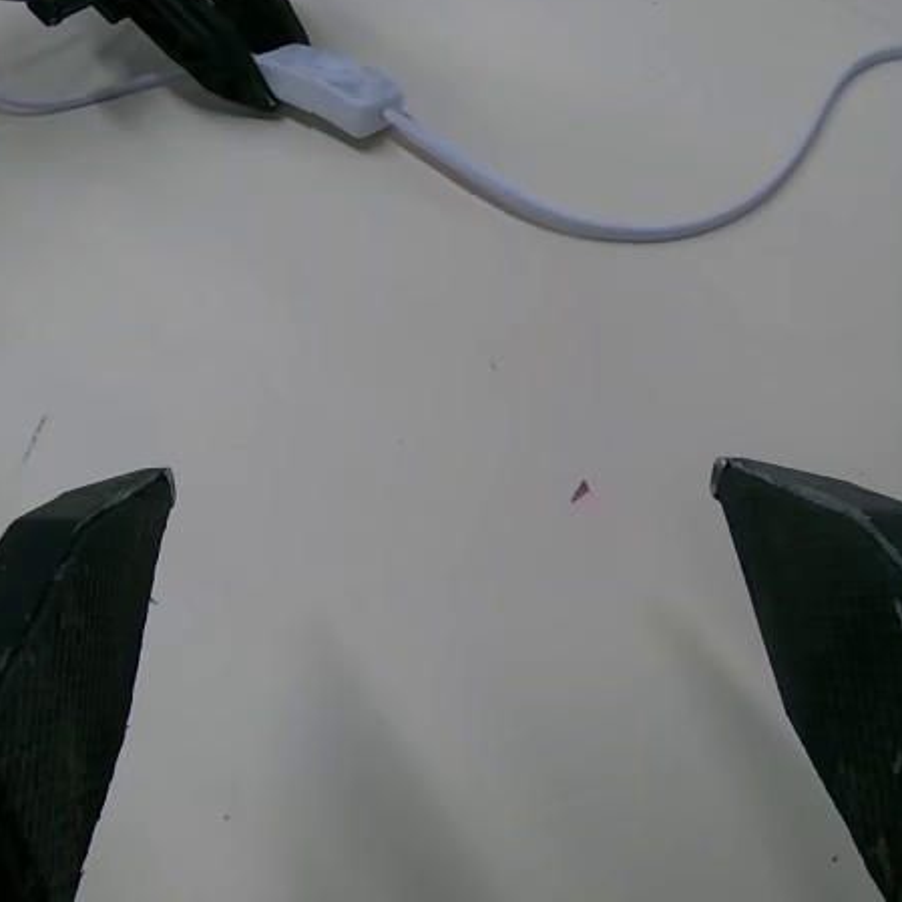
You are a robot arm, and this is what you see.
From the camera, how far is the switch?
29 cm

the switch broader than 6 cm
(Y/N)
N

